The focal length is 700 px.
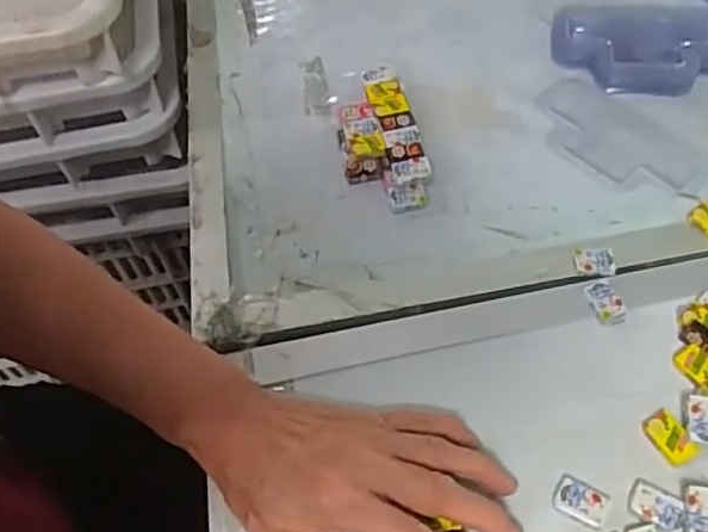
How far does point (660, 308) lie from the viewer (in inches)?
16.50

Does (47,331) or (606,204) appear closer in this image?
(47,331)

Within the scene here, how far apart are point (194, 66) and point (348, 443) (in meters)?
0.375

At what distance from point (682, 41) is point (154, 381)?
462mm

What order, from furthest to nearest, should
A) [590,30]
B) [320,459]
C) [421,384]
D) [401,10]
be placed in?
[401,10] > [590,30] > [421,384] > [320,459]

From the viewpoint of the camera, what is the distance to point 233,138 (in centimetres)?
53.9

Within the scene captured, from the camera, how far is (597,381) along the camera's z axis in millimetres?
398

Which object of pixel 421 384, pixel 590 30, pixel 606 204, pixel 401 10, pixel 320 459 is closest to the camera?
pixel 320 459

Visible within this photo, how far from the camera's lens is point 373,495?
1.104ft

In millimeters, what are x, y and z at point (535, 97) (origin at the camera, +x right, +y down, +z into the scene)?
(144, -134, 535)

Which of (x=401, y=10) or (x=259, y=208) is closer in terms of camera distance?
(x=259, y=208)

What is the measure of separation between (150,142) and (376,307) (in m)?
0.337

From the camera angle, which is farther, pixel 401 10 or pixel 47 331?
pixel 401 10

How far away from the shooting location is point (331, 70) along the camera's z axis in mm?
572

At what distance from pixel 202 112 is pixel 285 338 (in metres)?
0.223

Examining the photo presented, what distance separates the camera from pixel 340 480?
336 millimetres

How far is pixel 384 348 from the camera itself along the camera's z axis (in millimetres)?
423

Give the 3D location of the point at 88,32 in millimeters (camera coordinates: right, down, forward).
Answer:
(-196, -174, 521)

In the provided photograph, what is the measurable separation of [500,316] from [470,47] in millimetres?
256

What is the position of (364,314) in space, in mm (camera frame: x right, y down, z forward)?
(7, 30, 438)

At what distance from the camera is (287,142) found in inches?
20.89

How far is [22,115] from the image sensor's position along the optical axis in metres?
0.609

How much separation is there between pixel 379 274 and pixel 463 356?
78 mm
